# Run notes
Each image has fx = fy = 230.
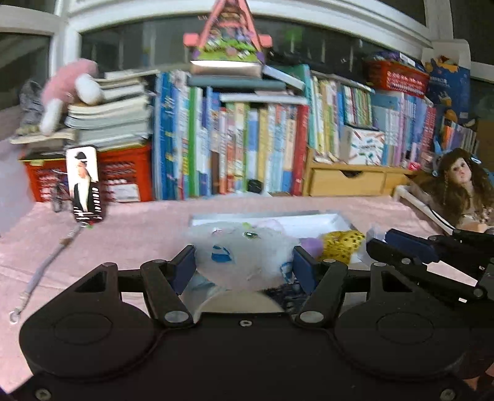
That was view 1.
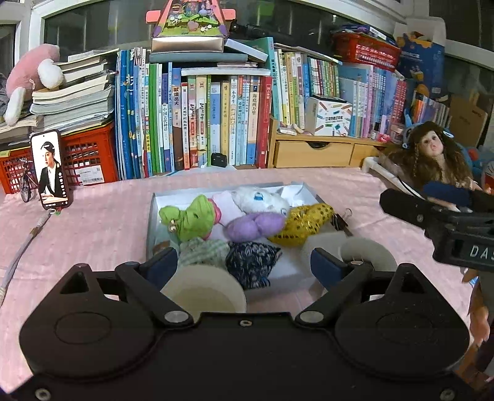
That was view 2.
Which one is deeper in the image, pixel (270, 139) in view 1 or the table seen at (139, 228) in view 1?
pixel (270, 139) in view 1
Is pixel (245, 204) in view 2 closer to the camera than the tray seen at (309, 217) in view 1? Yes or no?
yes
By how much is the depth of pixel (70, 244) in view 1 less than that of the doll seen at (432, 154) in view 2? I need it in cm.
9.0
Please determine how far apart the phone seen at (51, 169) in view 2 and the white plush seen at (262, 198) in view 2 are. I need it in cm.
42.7
